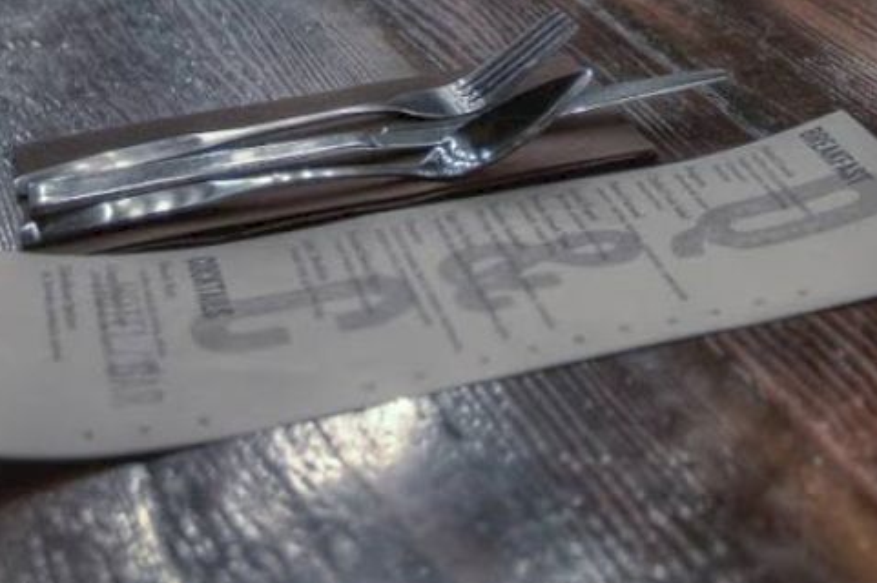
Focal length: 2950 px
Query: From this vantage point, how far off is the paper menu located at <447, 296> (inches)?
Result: Estimated at 35.5 in.
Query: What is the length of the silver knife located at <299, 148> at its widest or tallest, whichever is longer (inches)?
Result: About 9.3 in.
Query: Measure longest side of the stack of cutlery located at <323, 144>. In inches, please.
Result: I'd guess 9.3 in.
